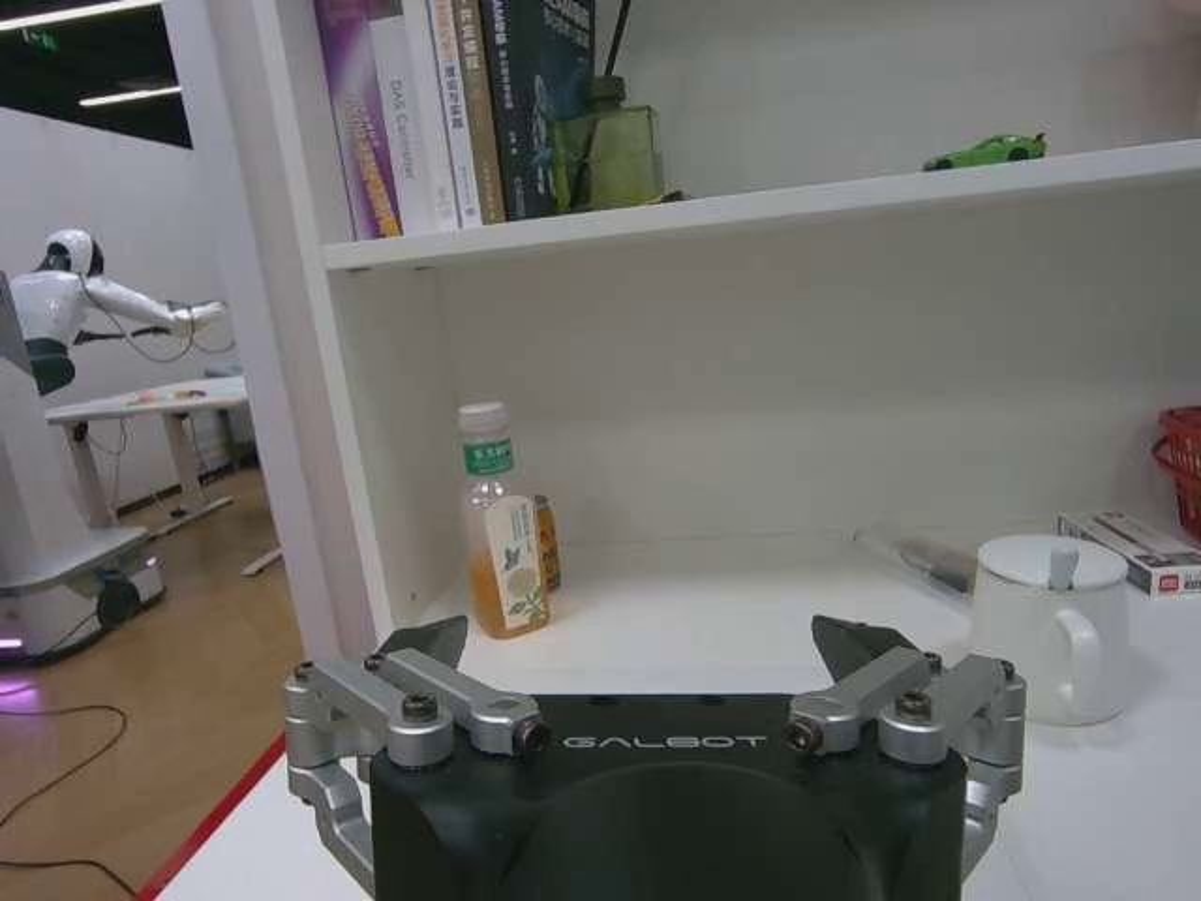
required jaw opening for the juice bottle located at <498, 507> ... 2.3 inches.
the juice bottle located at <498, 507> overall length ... 8.0 inches.
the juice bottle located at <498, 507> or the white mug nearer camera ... The white mug.
